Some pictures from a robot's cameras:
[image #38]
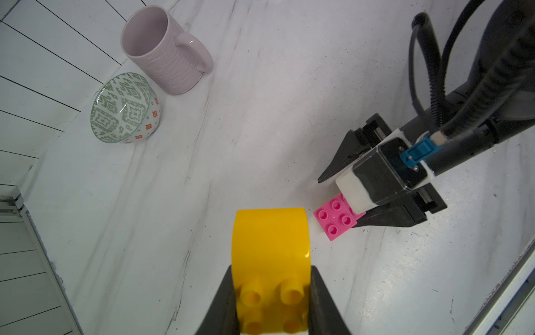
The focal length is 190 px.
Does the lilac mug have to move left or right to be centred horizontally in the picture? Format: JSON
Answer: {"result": "right"}
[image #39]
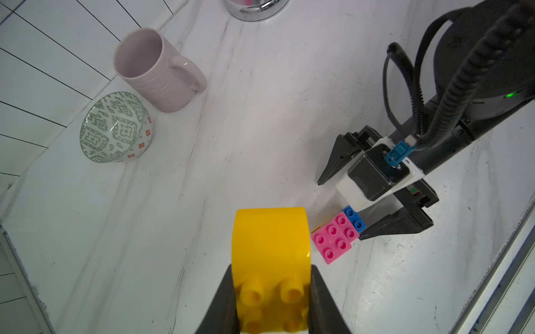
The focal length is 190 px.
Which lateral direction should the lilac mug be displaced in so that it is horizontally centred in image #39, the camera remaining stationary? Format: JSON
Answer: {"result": "right"}
